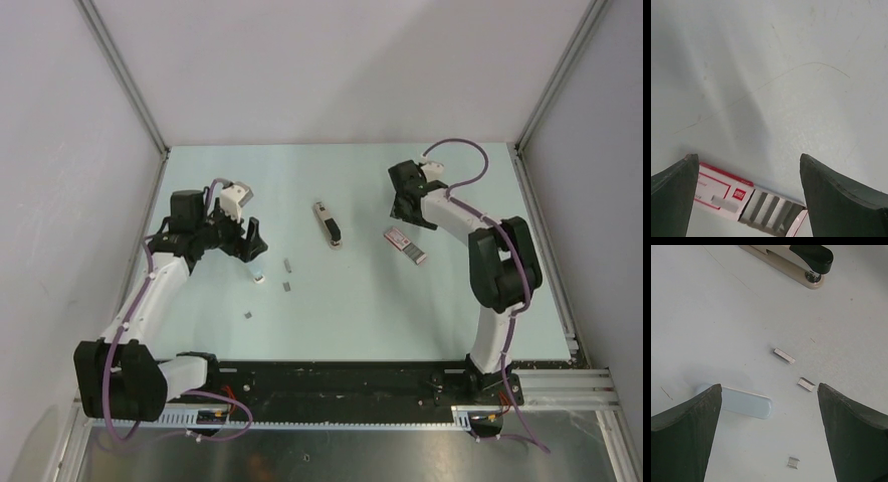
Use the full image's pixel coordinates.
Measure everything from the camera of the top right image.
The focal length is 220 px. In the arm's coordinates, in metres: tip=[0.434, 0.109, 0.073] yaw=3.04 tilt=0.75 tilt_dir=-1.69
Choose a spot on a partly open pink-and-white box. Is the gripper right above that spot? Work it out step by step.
Partly open pink-and-white box: at (748, 203)
Where the gripper would land: (748, 145)
Offset right in the image ≈ 0.000 m
Offset up in the image ≈ -0.059 m
Image right, in the arm's axes = (cos(yaw), sin(yaw)) = (cos(3.04), sin(3.04)) = (-0.995, 0.101)
Image up, in the arm's axes = (-sin(yaw), cos(yaw)) = (-0.101, -0.995)
Move = offset right · image right + offset up · image up = 0.000 · (-0.995, 0.101) + (-0.059) · (-0.101, -0.995) = (0.006, 0.059) m
New position = tip + move = (0.434, 0.109) + (0.006, 0.059) = (0.440, 0.168) m
Length of the move = √(0.006² + 0.059²) = 0.059 m
Lined up (within 0.02 m)? 0.059 ≥ 0.02, so no
